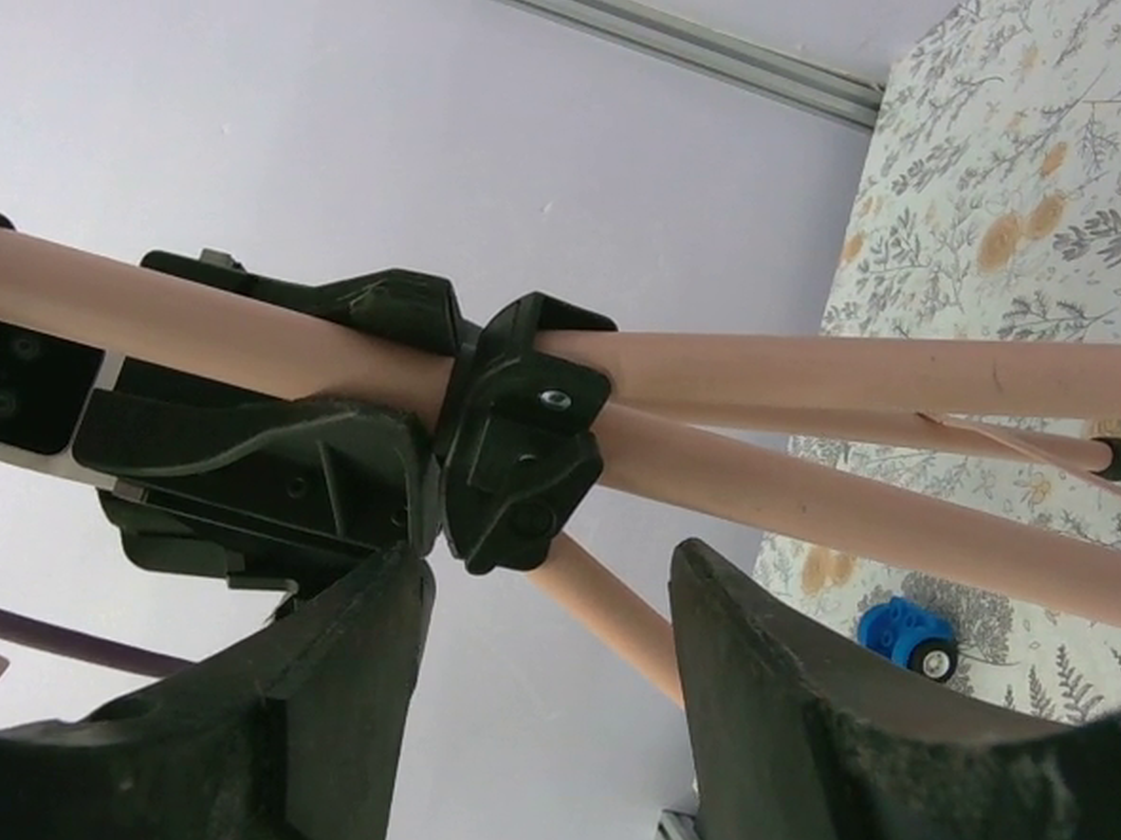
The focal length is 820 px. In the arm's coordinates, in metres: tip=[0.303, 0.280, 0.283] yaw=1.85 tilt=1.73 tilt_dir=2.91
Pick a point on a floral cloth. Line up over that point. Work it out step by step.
Floral cloth: pixel (1097, 205)
Going straight down, the gripper lands: right of the picture
Offset right in the picture ≈ 0.134 m, after correcting for the viewing angle (in raw pixels, the point is left of the landing spot)
Offset up in the picture ≈ 0.331 m
Picture right, in the arm's axes = (cos(yaw), sin(yaw)) = (cos(1.85), sin(1.85)) = (-0.276, 0.961)
Picture up, in the arm's axes = (-sin(yaw), cos(yaw)) = (-0.961, -0.276)
Move = offset right × picture right + offset up × picture up = 0.134 × (-0.276, 0.961) + 0.331 × (-0.961, -0.276) = (-0.355, 0.037) m
Goal = tip + move = (0.303, 0.280) + (-0.355, 0.037) = (-0.052, 0.317) m
Distance to move = √((-0.355)² + 0.037²) = 0.357 m
Lined up before moving (within 0.02 m)? 0.357 ≥ 0.02, so no
